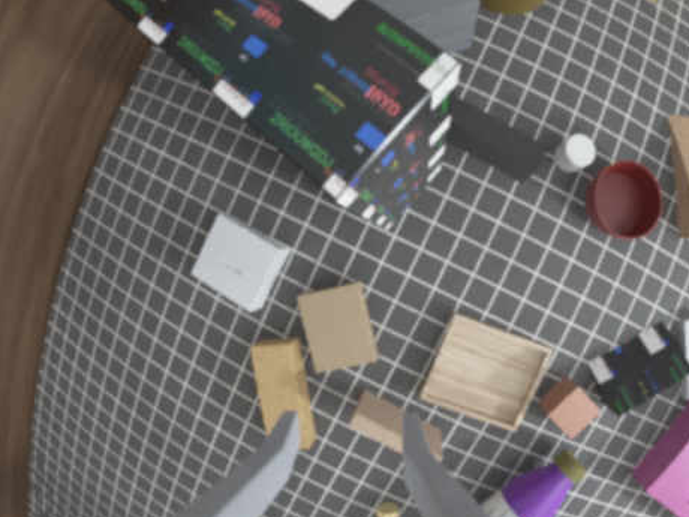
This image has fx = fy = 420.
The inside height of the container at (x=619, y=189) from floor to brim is 0.028 m.
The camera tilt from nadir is 11 degrees.
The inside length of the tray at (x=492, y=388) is 0.076 m.
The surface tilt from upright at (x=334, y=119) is 90 degrees.
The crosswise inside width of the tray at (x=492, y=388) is 0.065 m.
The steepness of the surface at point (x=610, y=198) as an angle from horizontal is 0 degrees.
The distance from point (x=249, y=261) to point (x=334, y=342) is 0.090 m.
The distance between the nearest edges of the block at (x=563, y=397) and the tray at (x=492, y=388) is 0.012 m.
